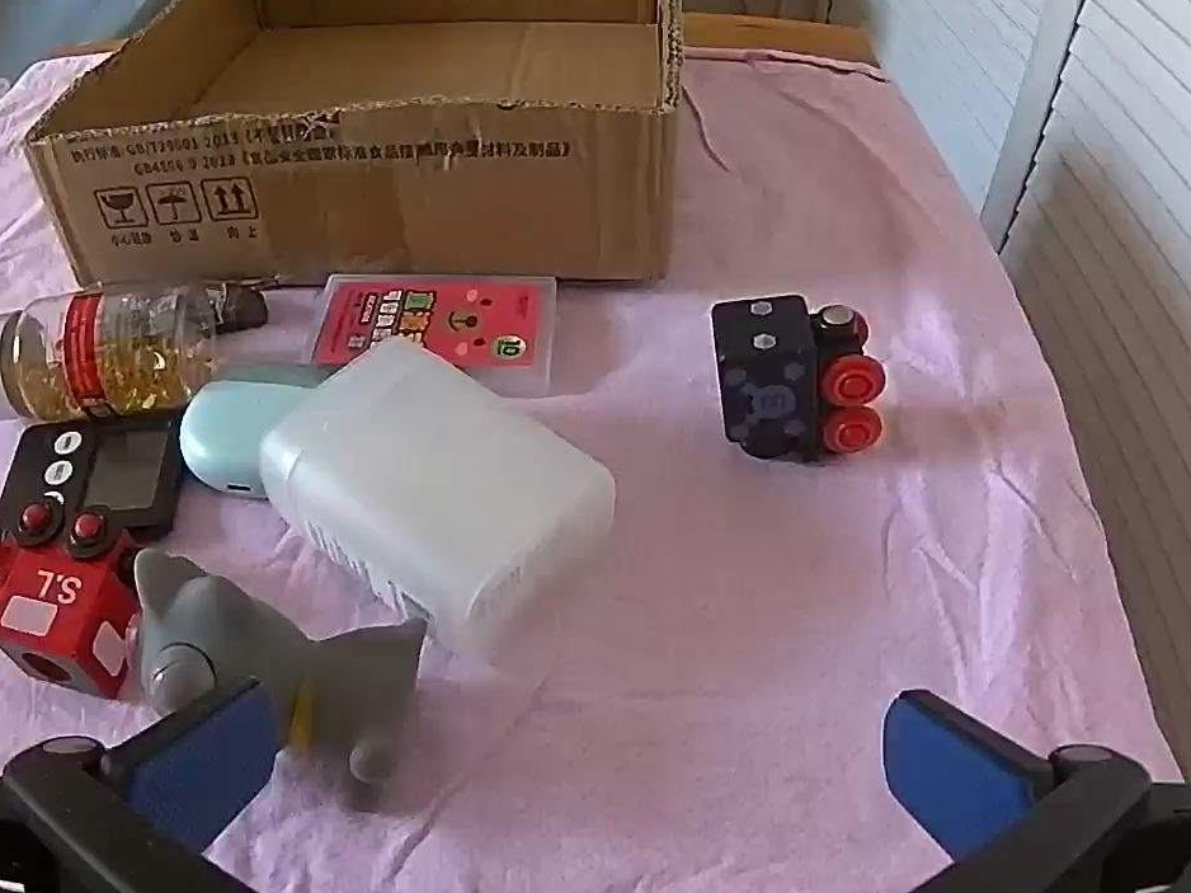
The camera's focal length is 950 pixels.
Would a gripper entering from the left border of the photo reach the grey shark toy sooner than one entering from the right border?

yes

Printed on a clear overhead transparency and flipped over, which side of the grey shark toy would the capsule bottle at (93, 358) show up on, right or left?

right

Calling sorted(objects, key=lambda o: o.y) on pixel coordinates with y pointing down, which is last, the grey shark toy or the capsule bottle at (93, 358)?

the grey shark toy

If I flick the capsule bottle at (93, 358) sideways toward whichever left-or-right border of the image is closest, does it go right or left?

left

